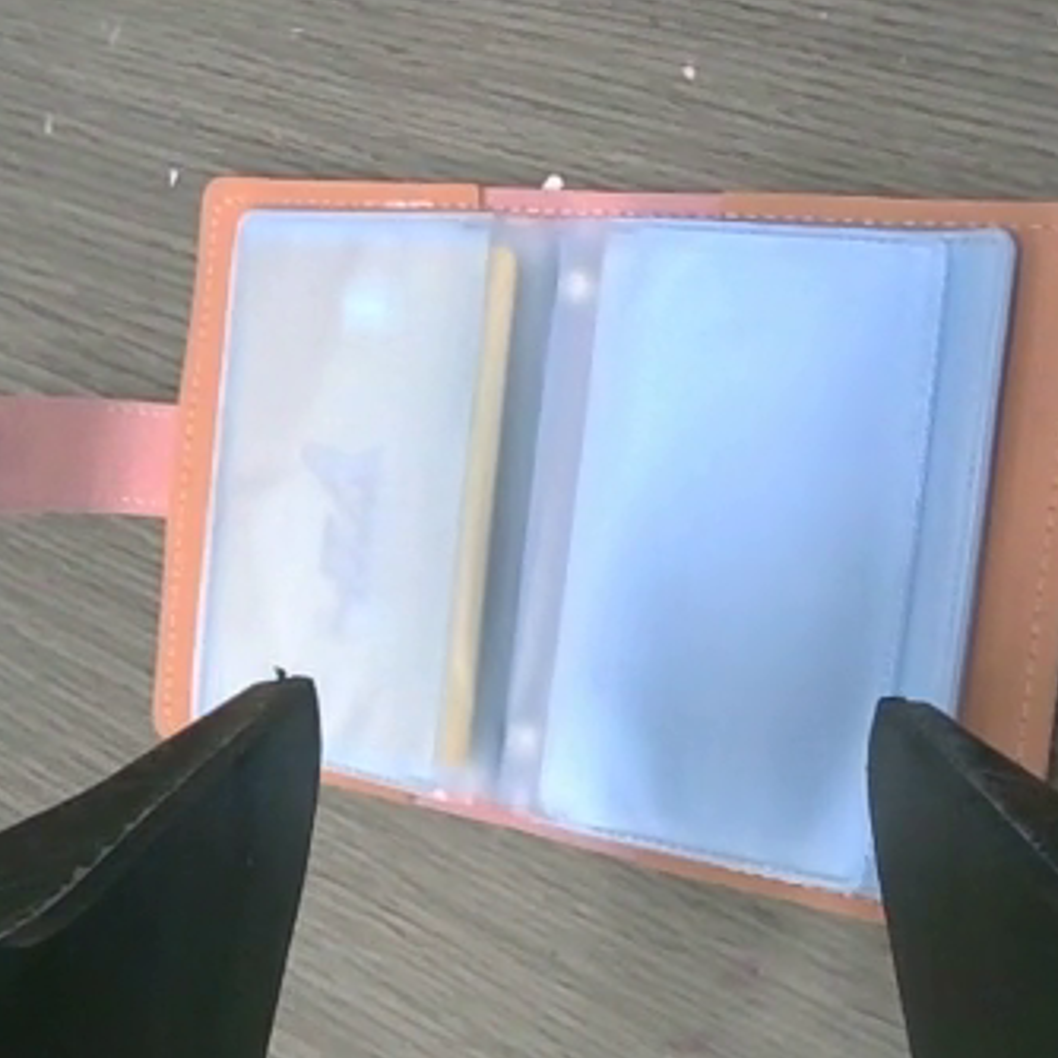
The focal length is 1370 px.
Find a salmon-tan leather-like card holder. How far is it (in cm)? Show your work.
Pixel: (612, 467)
Edge pixels: (490, 820), (509, 190)
Span in the image = sqrt((509 - 490)^2 + (820 - 190)^2) = 630 px
Real span ≈ 10.3 cm
Distance = focal length * real span / span in the image = 1370 * 10.3 / 630 = 22.4 cm
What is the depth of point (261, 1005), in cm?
12.9
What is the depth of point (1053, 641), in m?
0.188
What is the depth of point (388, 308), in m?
0.230
